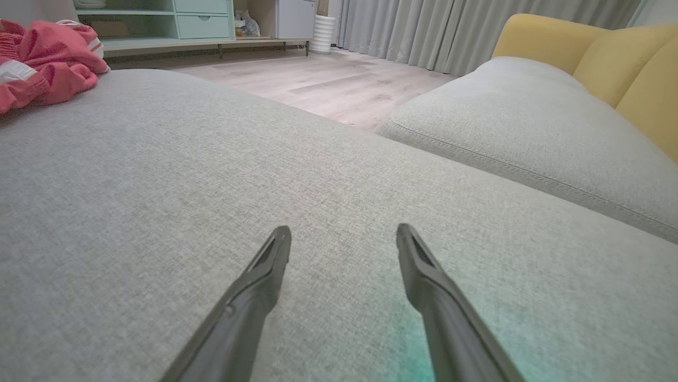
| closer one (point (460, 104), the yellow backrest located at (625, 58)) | point (460, 104) |
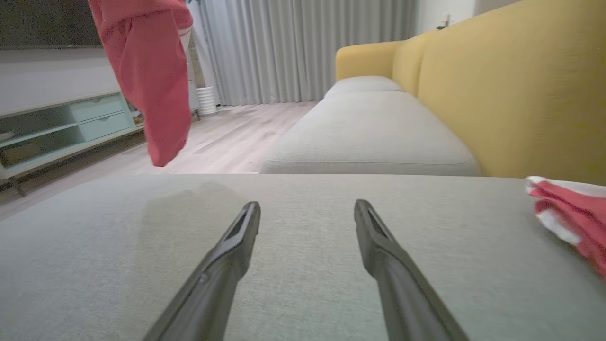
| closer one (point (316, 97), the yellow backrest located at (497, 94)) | the yellow backrest located at (497, 94) |
